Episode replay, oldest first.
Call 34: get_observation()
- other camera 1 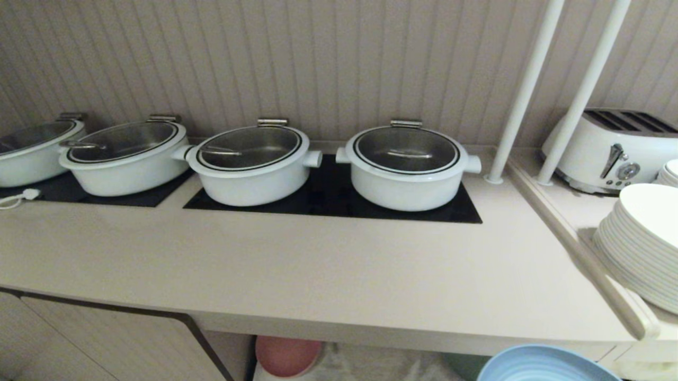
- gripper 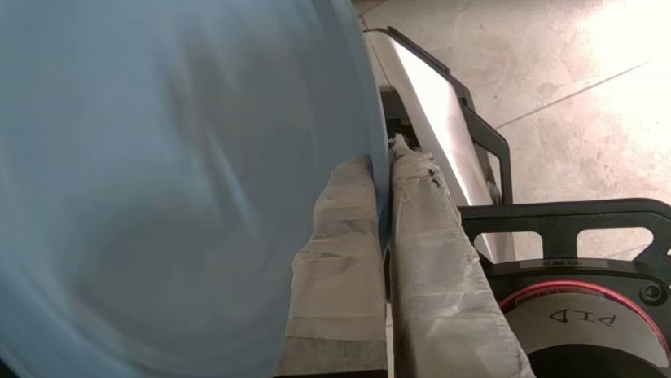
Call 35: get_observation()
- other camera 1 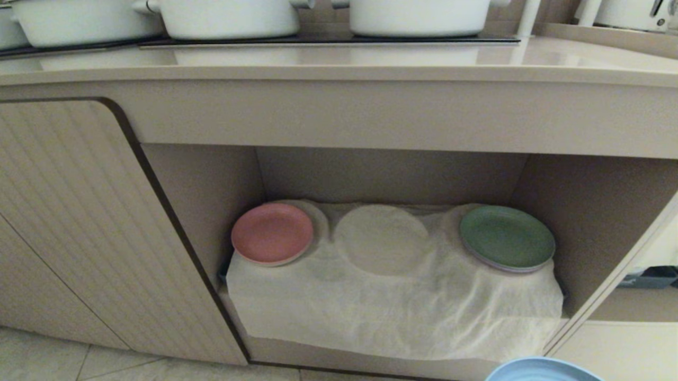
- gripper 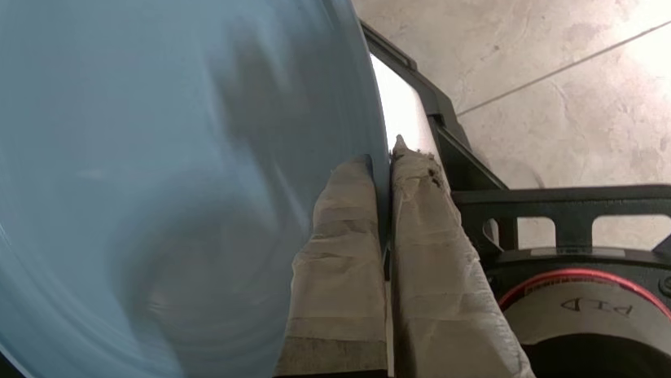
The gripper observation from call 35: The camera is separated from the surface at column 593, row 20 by 61.7 cm.
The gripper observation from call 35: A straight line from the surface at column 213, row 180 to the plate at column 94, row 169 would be 5.4 cm long.
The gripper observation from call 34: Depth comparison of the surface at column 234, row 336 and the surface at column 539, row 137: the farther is the surface at column 539, row 137.
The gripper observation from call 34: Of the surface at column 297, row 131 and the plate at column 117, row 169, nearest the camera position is the surface at column 297, row 131.
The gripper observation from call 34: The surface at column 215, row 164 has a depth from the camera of 19.8 cm.
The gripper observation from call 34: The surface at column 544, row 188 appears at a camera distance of 107.3 cm.
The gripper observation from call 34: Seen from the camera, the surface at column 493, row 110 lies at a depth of 106.4 cm.
